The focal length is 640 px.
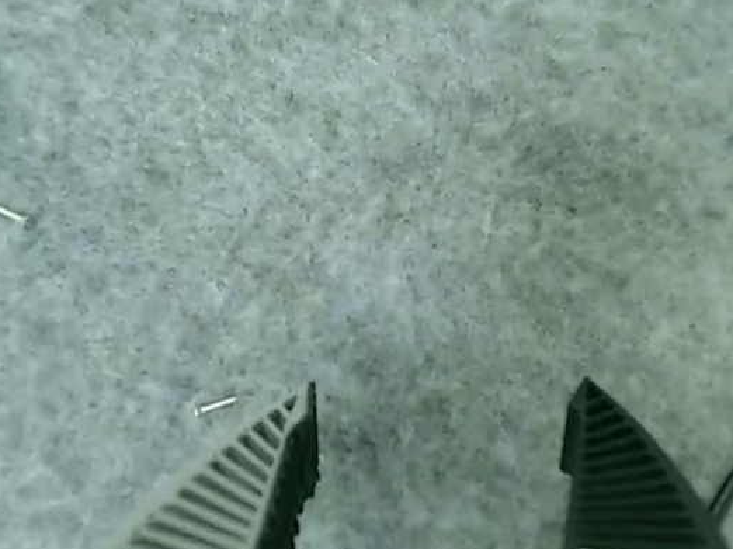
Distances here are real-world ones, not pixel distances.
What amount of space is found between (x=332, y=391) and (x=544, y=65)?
0.082m

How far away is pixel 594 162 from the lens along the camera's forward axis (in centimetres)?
13.9

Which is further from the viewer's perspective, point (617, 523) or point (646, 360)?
point (646, 360)

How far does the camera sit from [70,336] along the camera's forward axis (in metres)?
0.122

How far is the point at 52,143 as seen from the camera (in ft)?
0.409

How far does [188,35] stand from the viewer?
129 millimetres

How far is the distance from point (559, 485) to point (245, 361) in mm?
71

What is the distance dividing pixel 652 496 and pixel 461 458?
2.13 inches

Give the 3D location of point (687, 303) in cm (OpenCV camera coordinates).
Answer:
(7.1, 0.7, 14.1)

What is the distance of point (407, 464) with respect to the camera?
13.0 cm

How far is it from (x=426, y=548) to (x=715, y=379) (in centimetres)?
7.4

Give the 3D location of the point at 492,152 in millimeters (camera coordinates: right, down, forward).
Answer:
(27, -26, 135)

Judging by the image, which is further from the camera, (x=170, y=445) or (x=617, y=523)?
(x=170, y=445)

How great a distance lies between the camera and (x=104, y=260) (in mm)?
124

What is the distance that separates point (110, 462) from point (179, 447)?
13 millimetres

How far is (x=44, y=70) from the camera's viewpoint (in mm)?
126

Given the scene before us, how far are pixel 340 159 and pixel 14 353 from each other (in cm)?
7.2

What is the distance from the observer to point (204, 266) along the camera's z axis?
126 mm

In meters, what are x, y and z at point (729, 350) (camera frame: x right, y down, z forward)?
(0.081, 0.017, 0.142)

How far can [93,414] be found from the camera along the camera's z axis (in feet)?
0.402

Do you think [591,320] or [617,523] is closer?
[617,523]
